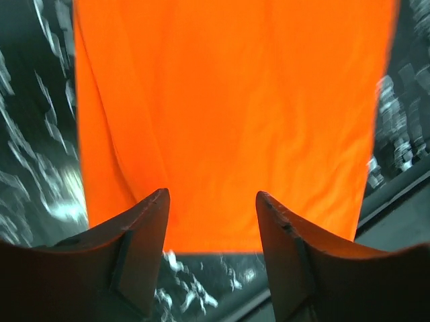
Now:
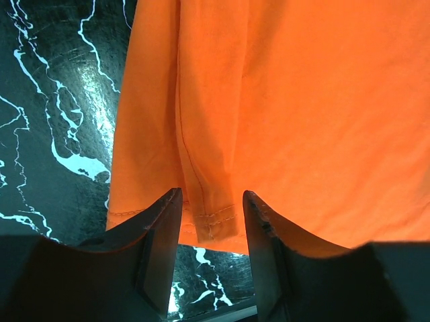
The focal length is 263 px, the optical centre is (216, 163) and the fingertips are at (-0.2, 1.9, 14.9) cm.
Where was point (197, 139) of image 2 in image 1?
[138, 172]
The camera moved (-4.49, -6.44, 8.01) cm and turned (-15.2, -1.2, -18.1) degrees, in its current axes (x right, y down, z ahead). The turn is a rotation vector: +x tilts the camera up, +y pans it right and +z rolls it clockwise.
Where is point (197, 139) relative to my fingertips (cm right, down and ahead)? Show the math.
Same point in image 1: (138, 172)
Lens distortion: small
Without the rotation = (138, 172) rotated by (15.2, 1.2, 18.1) degrees = (153, 77)
Shift in y = 77 − 139 = -62 px
Pixels from centre = 77 − 163 = -86 px
Depth = (focal length × move down − pixels from centre × move ahead) ÷ shift = (263 × (-6.44) − (-86) × 8.01) ÷ (-62) = (-1693.72 − (-688.86)) ÷ (-62) = -1004.86 ÷ (-62) = 16.2 cm
Right of the camera = (x − centre x) × depth ÷ focal length = (197 − 216) × 16.2 ÷ 263 = -1.2 cm
Down from the camera = (y − centre y) × depth ÷ focal length = (139 − 163) × 16.2 ÷ 263 = -1.5 cm
Offset = (right, down, depth) − fingertips = (-1.2, -1.5, 16.2) − (-0.2, 1.9, 14.9) = (-1.0, -3.4, 1.3) cm
Between the fingers? no
